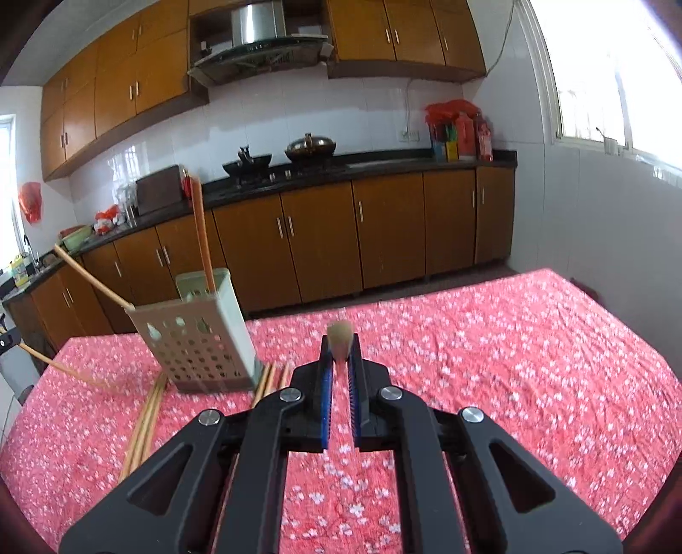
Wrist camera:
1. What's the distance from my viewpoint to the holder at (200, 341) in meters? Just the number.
0.25
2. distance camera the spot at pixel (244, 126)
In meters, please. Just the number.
1.55
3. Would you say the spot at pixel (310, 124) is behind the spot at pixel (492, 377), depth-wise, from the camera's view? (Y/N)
Y
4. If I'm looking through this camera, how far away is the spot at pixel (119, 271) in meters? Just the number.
1.25
